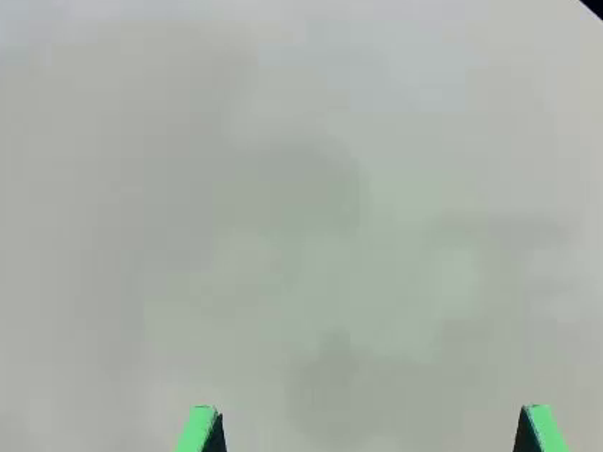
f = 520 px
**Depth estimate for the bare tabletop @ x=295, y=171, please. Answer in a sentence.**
I'd say 27.6 cm.

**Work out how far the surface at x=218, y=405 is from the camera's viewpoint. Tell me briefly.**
Approximately 24.6 cm.

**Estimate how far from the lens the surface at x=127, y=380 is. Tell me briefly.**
Approximately 24.5 cm.

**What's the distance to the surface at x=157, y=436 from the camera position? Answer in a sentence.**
It's 24.0 cm away.

